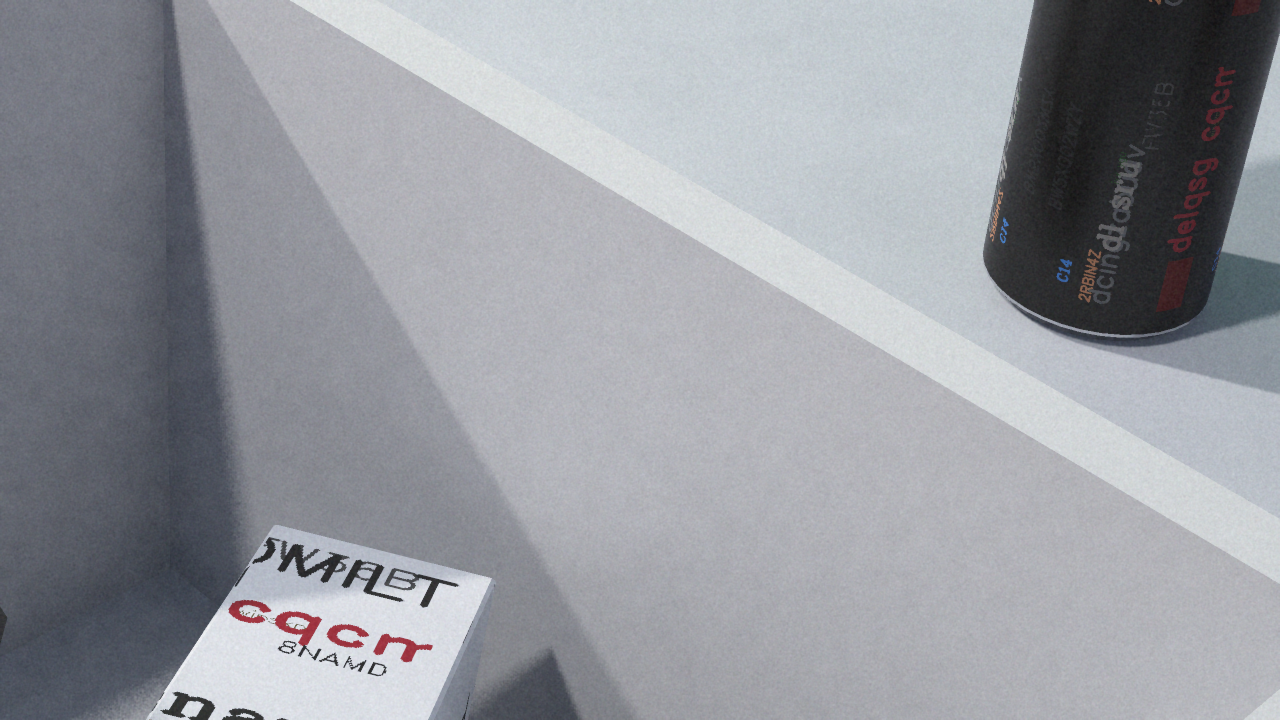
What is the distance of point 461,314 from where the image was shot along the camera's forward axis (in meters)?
0.494

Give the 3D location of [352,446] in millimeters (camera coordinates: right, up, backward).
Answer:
(-60, -18, -538)

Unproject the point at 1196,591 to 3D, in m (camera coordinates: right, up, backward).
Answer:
(0.084, -0.035, -0.391)

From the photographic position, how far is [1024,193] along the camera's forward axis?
72.0 cm

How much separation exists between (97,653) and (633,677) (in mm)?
149

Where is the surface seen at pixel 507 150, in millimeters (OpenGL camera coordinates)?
(-24, 38, -466)

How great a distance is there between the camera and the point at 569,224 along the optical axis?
46.2 cm

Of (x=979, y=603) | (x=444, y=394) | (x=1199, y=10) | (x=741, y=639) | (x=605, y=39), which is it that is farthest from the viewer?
(x=605, y=39)

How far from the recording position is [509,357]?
489mm

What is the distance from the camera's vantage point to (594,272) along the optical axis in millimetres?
462

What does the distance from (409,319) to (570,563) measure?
2.25 inches

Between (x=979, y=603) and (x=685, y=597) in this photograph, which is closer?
(x=979, y=603)

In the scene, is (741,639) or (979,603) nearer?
(979,603)

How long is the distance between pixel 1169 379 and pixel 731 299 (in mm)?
311

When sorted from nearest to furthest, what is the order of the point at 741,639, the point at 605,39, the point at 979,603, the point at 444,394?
the point at 979,603 → the point at 741,639 → the point at 444,394 → the point at 605,39

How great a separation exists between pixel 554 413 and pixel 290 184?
7.7cm

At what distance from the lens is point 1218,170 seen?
2.306 feet

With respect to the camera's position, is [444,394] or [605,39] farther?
[605,39]

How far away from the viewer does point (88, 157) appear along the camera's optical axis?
53.0 centimetres

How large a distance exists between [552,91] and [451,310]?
1.084 feet

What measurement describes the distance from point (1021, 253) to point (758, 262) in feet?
1.000

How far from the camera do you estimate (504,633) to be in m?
0.524

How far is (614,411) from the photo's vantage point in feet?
1.551
